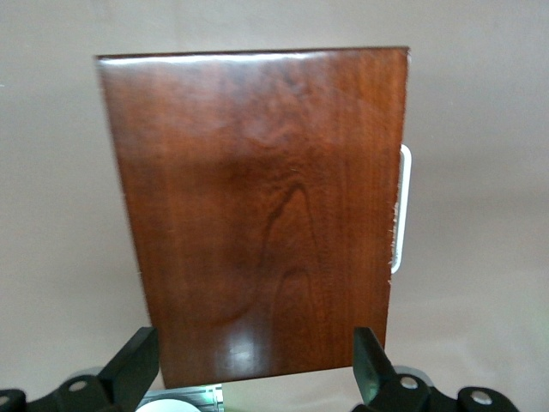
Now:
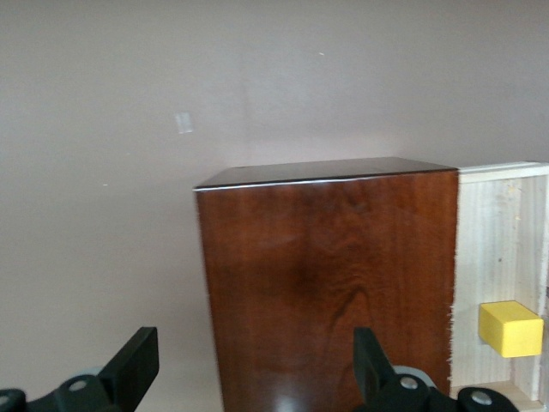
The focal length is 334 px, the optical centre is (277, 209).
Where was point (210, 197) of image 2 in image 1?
[117, 70]
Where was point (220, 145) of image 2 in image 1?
[145, 41]
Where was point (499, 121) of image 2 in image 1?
[453, 28]
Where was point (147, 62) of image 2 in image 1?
out of view
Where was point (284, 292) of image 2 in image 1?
[213, 190]
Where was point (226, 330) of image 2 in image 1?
[147, 235]
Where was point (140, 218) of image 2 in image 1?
[53, 129]
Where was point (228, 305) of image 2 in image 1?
[148, 207]
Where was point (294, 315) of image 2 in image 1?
[226, 217]
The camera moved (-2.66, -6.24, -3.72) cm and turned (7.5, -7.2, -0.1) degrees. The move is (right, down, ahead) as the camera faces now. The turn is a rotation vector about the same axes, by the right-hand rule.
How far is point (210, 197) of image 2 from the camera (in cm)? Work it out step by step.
Same point in image 1: (117, 70)
Lens distortion: small
Corrected for the turn = (117, 70) rotated by (-7.5, 7.2, 0.1) degrees = (172, 124)
Disparity in y = 124 - 197 = -73 px
Pixels from centre = 124 - 209 = -85 px
Depth = (focal length * move down - pixels from centre * move ahead) / disparity = (334 * (-6.24) - (-85) * (-3.72)) / (-73) = (-2084.16 - 316.2) / (-73) = -2400.36 / (-73) = 32.9 cm
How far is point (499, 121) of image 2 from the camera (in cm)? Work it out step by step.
Same point in image 1: (453, 28)
Lens distortion: small
Corrected for the turn = (453, 28) rotated by (-7.5, 7.2, 0.1) degrees = (498, 70)
Disparity in y = 70 - 121 = -51 px
Pixels from centre = 70 - 209 = -139 px
Depth = (focal length * move down - pixels from centre * move ahead) / disparity = (334 * (-6.24) - (-139) * (-3.72)) / (-51) = (-2084.16 - 517.08) / (-51) = -2601.24 / (-51) = 51.0 cm
